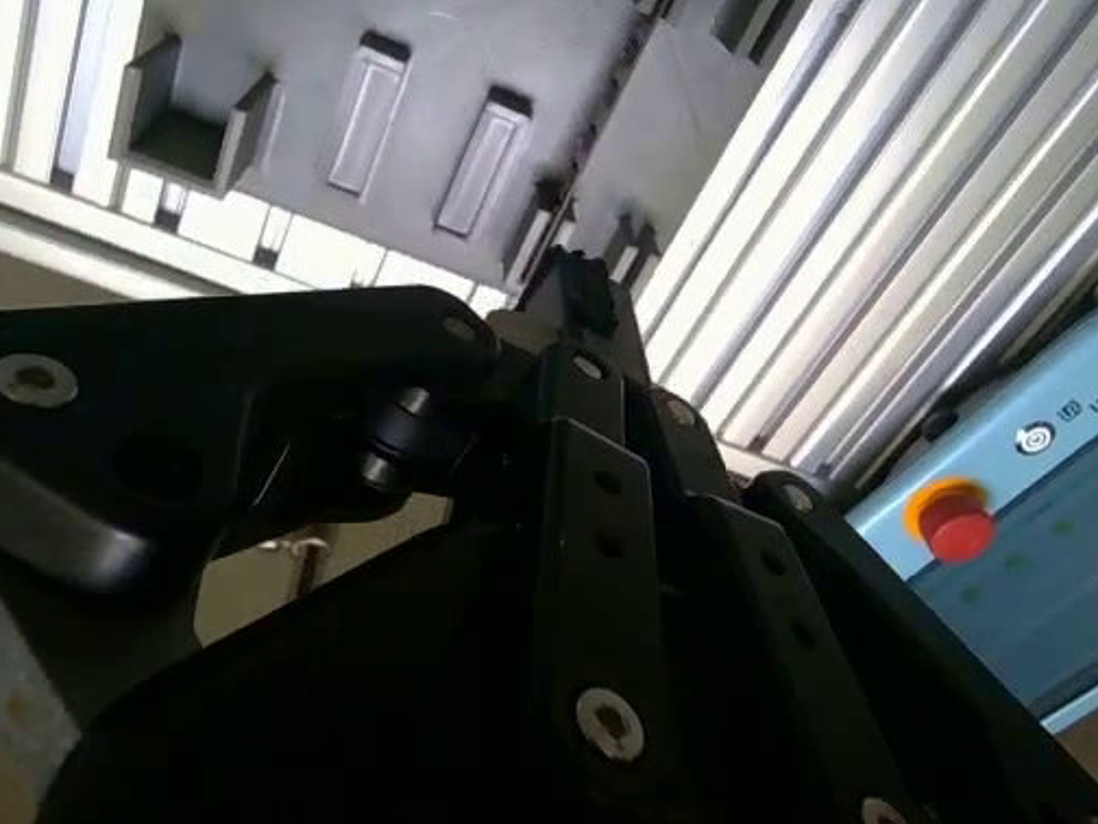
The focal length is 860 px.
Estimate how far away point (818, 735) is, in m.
0.069
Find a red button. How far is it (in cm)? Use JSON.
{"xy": [955, 524], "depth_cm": 36.2}
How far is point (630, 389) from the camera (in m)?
0.128
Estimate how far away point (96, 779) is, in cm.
5.2
